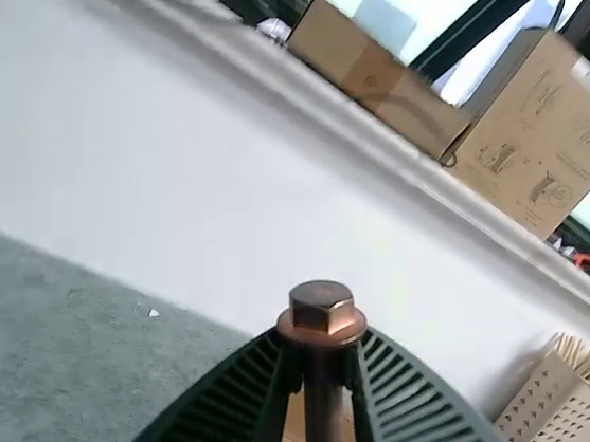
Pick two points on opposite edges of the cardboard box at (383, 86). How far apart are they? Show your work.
Real size ≈ 17.9 cm
Opposite edges: (301, 19), (452, 142)
Size in the image = sqrt((452 - 301)^2 + (142 - 19)^2) = 195 px
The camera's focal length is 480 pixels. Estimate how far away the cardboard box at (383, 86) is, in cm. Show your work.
Depth = focal length * real size / size in the image = 480 * 17.9 / 195 = 44.1 cm
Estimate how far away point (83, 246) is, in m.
0.453
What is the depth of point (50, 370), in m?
0.335
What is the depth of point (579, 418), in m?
0.650
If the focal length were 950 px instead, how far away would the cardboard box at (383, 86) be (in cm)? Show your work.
Depth = focal length * real size / size in the image = 950 * 17.9 / 195 = 87.2 cm
